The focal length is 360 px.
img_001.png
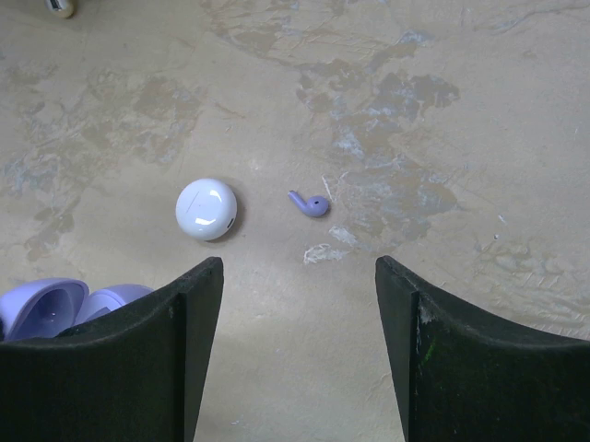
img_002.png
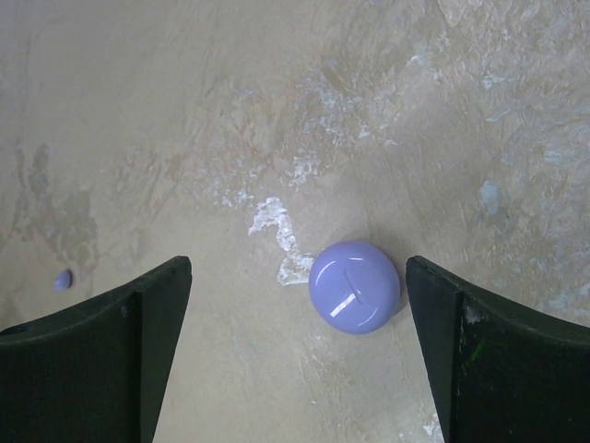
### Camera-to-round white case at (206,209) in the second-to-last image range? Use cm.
27.6cm

